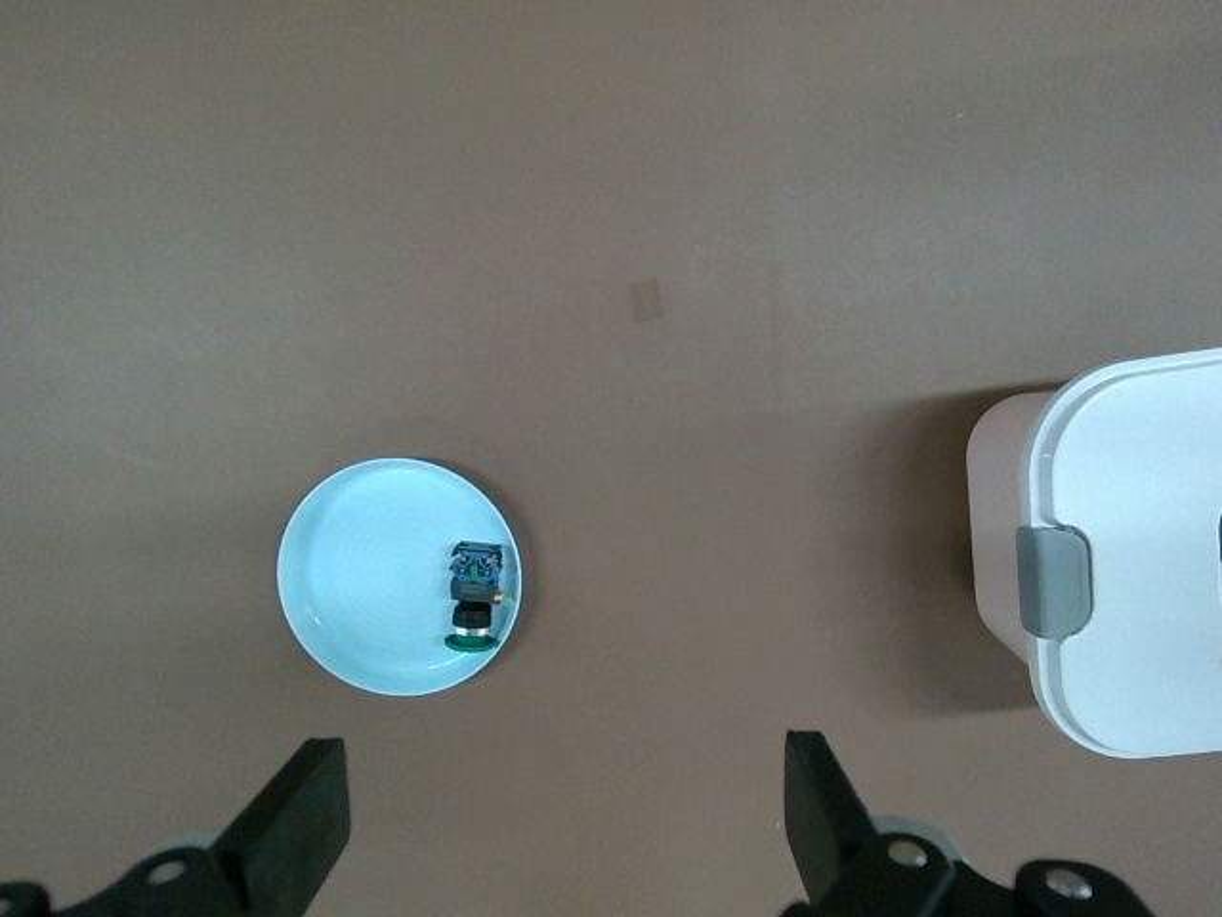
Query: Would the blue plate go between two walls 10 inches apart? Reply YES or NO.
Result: YES
